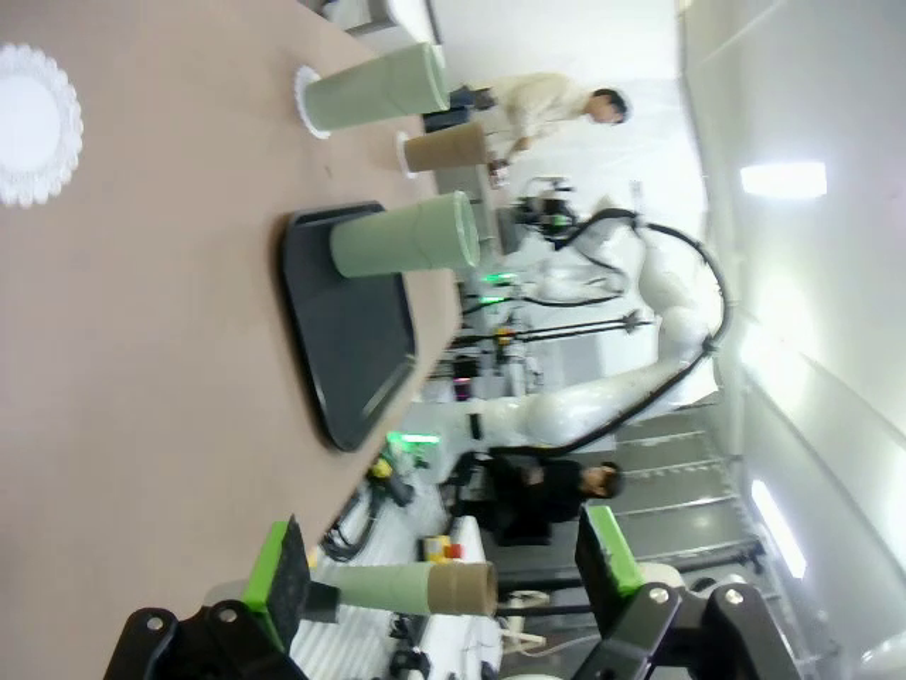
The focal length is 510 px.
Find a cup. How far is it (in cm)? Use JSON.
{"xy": [429, 234], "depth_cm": 54.4}
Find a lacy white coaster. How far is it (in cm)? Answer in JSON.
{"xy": [38, 105], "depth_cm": 20.6}
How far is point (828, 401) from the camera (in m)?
2.49
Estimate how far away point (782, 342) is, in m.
3.03
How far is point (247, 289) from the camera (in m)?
0.42
